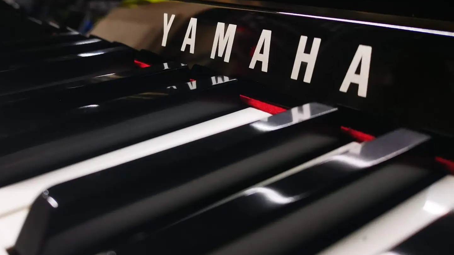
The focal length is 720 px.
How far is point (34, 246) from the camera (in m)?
0.25
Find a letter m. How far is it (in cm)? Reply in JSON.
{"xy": [223, 41], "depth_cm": 35.9}
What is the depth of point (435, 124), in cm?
27.1
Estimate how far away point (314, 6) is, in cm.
31.8
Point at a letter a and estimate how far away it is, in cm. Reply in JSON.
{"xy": [363, 73], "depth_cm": 29.2}
